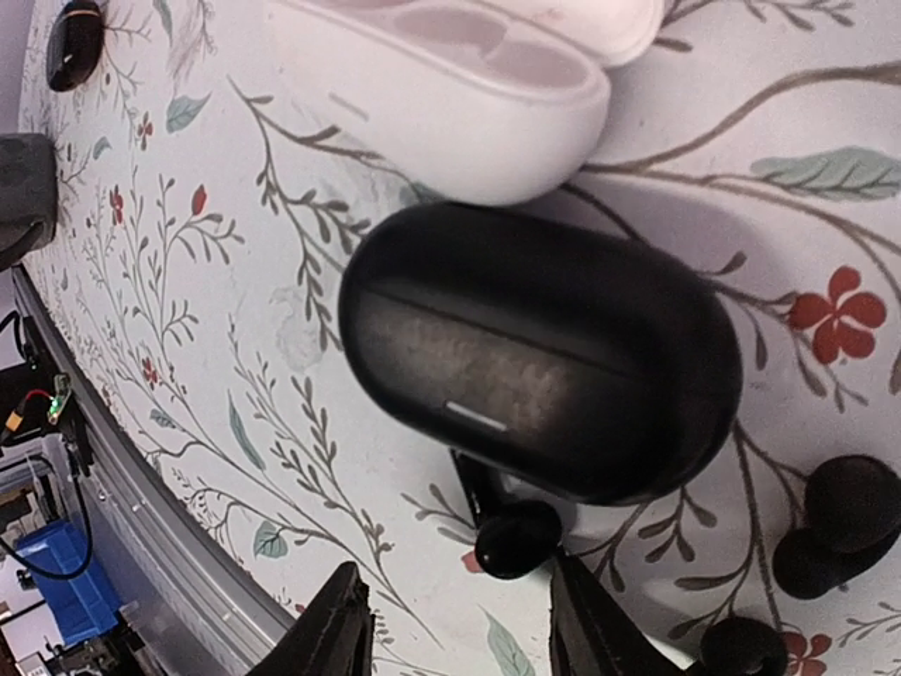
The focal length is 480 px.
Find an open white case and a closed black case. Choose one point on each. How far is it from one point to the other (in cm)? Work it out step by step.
Open white case: pixel (463, 85), depth ≈ 5.4 cm
Closed black case: pixel (542, 351), depth ≈ 6.0 cm
Difference across the image ≈ 3.4 cm
Depth difference = 6.0 - 5.4 = 0.6 cm
Straight-line distance = sqrt(difference across the image^2 + depth difference^2) = sqrt(3.4^2 + 0.6^2) = 3.5 cm
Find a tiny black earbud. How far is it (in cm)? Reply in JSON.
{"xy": [515, 537], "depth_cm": 9.0}
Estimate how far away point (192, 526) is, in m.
0.23
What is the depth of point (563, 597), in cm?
8.5
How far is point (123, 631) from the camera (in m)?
0.52
